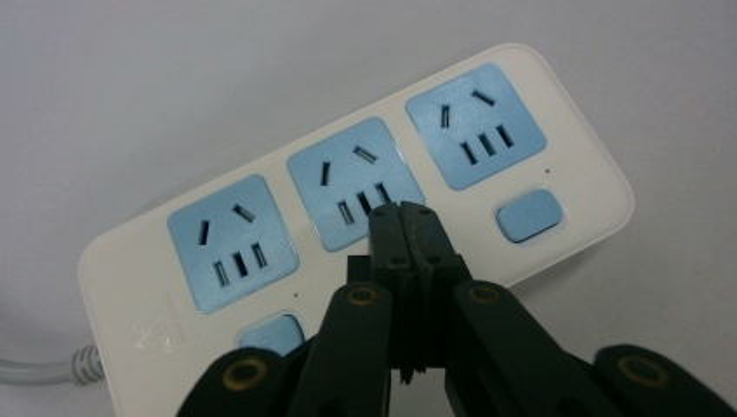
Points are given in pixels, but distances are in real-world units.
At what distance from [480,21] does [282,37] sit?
0.089 meters

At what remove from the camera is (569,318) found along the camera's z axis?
5.26 inches

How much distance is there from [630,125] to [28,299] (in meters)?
0.249

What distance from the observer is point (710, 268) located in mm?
134

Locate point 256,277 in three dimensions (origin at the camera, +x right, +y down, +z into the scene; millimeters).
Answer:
(-34, 21, 114)

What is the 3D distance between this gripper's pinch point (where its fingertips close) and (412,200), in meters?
0.011

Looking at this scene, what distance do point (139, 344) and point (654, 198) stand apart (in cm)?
18.5

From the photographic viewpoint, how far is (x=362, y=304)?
0.224 ft

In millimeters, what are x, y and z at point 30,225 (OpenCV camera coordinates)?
(-141, 7, 156)

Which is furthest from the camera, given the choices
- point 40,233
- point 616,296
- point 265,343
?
point 40,233

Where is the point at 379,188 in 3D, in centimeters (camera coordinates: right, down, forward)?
(0.4, -0.6, 12.1)

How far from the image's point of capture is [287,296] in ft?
0.369

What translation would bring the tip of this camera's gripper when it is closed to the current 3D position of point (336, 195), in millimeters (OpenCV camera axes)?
(-20, -12, 5)

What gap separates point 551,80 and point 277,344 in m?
0.121

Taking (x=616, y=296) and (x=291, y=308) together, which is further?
(x=616, y=296)

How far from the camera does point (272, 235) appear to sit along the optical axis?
117 mm

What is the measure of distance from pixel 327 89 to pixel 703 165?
0.497 ft

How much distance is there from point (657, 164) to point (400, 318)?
13.2 cm

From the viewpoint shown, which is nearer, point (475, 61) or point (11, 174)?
point (475, 61)

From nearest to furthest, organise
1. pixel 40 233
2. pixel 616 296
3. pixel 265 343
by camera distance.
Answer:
pixel 265 343 → pixel 616 296 → pixel 40 233

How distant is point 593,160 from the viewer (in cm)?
11.8

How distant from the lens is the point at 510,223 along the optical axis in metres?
0.114

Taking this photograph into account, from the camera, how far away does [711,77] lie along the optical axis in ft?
0.500

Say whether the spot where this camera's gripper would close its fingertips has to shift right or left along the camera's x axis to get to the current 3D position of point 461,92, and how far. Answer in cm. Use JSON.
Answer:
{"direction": "right", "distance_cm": 2.1}

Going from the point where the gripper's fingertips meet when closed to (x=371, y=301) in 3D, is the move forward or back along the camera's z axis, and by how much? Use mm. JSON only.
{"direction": "back", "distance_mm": 44}

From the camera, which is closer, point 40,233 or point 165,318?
point 165,318

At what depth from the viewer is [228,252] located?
0.117 m
